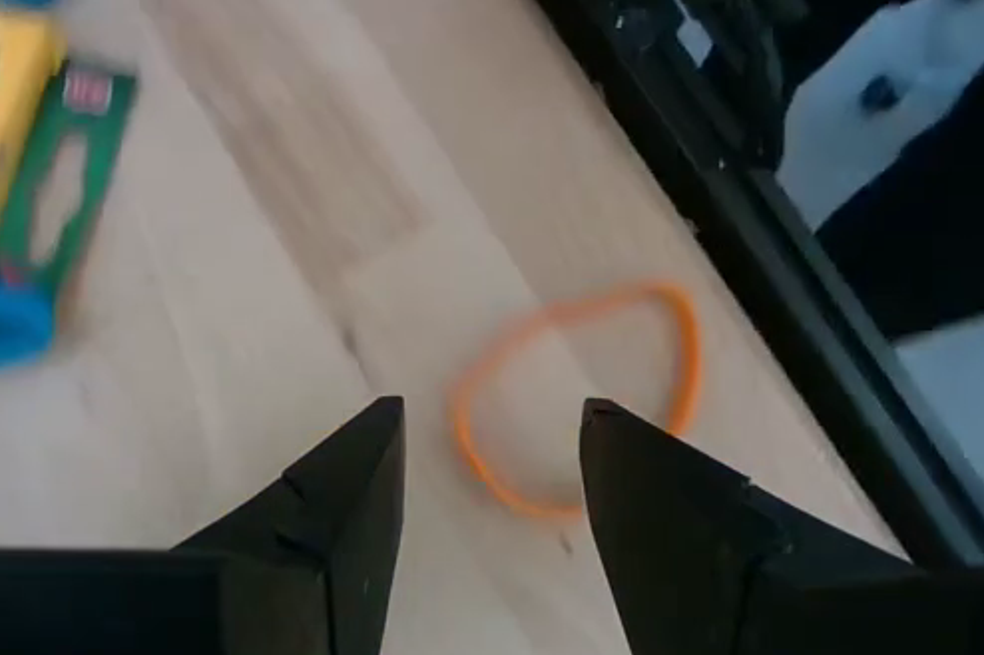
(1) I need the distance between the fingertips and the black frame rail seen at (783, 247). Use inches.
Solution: 4.5in in a straight line.
